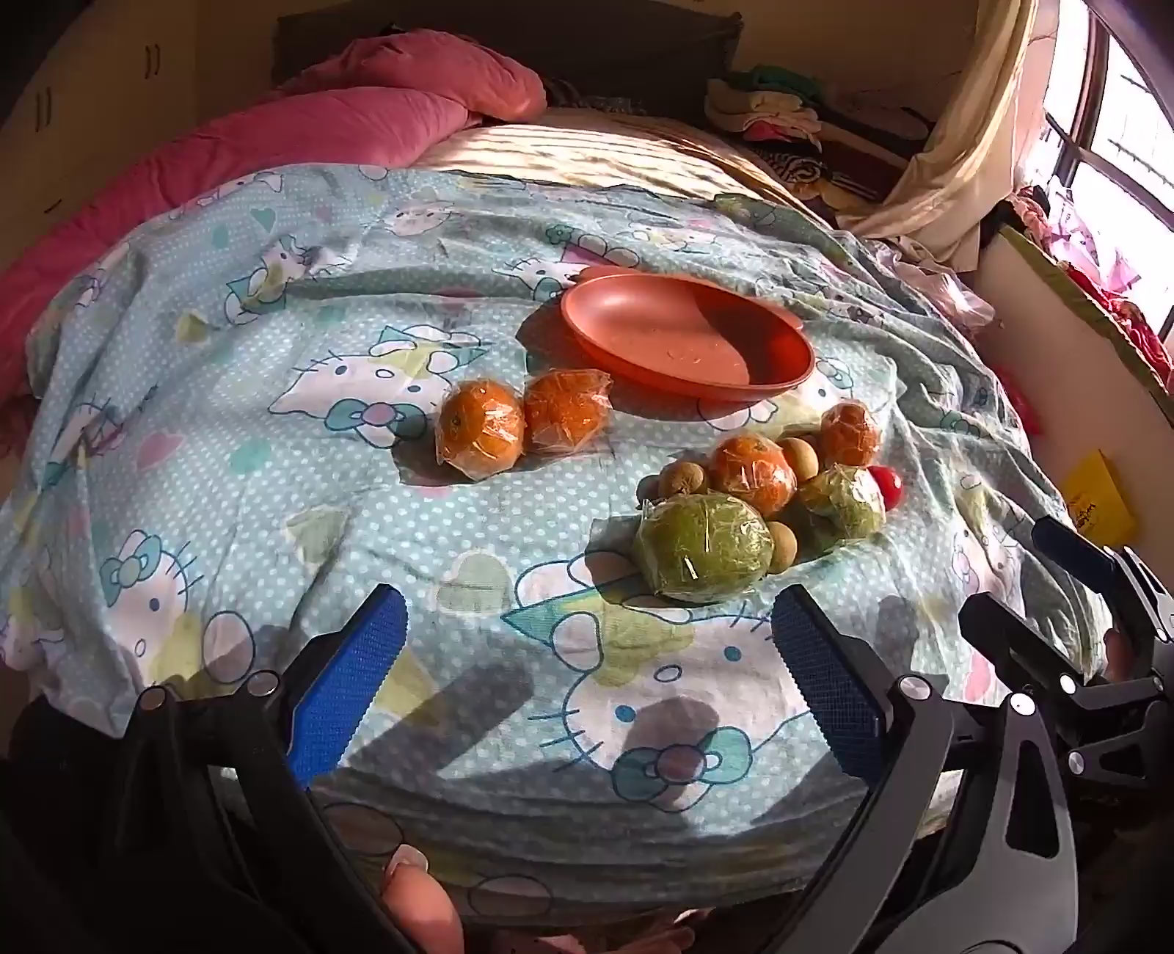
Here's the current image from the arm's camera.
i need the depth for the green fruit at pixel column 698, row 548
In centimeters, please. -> Maybe 16.0 centimeters.
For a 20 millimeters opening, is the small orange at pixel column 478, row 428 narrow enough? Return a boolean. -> False
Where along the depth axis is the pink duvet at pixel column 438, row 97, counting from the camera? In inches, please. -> It's 24.5 inches away.
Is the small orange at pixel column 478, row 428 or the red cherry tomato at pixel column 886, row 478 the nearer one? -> The small orange, I think.
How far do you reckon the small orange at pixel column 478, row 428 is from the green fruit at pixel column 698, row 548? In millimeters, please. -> About 95 millimeters, straight-line.
